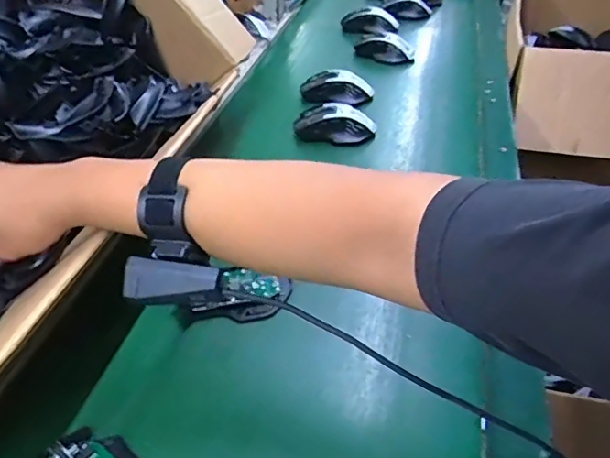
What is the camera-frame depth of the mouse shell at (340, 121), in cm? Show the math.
Edge pixels: (294, 122), (376, 131)
Actual size across the line of sight: about 12.2 cm
Size in the image = sqrt((376 - 294)^2 + (131 - 122)^2) = 82 px
Focal length: about 540 px
Distance from the camera = focal length * actual size / size in the image = 540 * 12.2 / 82 = 80.3 cm
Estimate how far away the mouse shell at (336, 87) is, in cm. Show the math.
Edge pixels: (300, 85), (374, 91)
Actual size across the line of sight: about 12.1 cm
Size in the image = sqrt((374 - 300)^2 + (91 - 85)^2) = 74 px
Distance from the camera = focal length * actual size / size in the image = 540 * 12.1 / 74 = 88.3 cm
